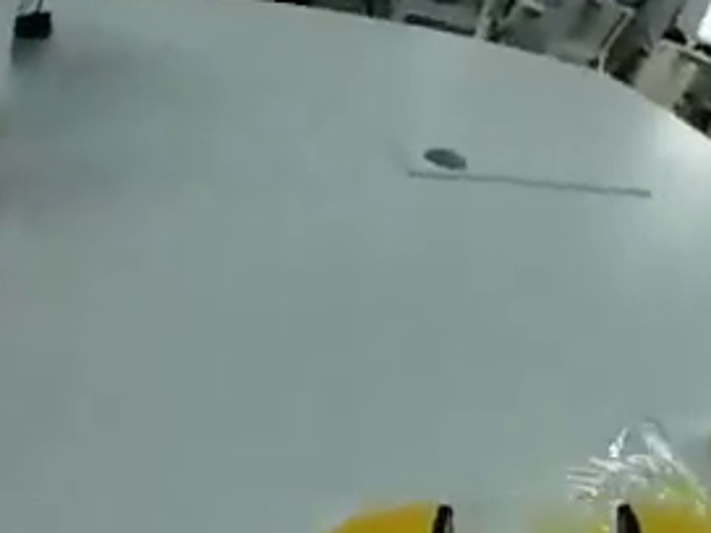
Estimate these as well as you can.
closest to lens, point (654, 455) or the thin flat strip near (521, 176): point (654, 455)
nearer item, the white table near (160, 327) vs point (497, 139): the white table near (160, 327)
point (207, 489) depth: 0.196 meters
